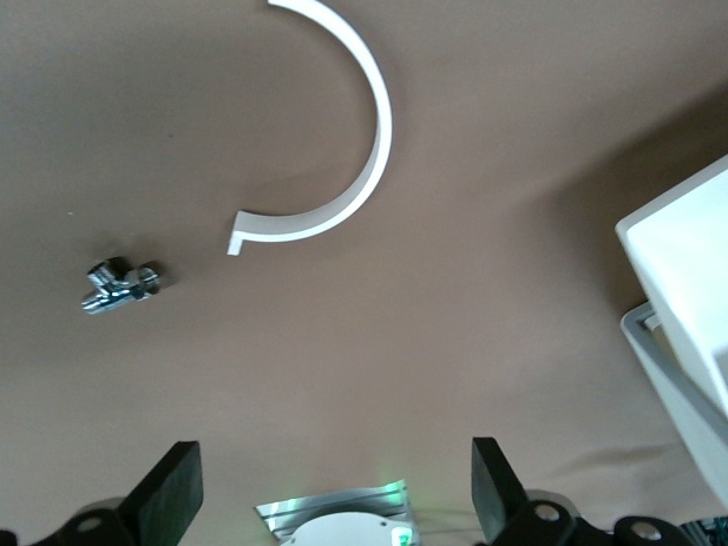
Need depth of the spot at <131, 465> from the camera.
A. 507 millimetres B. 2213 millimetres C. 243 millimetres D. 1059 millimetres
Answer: A
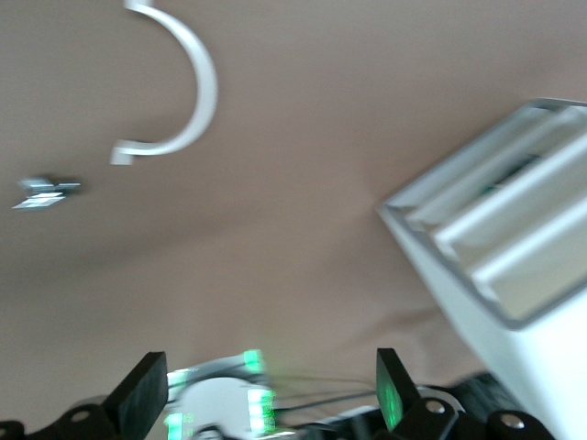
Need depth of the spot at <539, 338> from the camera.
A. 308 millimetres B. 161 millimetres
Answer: A
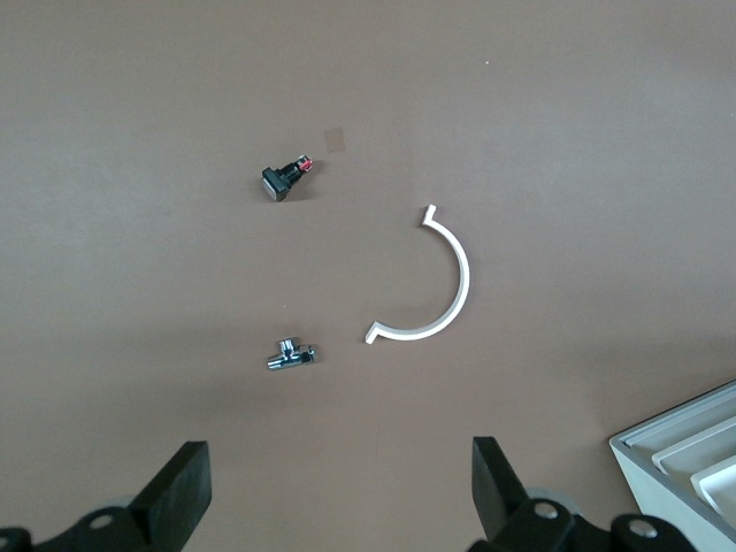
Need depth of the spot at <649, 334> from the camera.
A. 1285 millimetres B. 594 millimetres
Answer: B
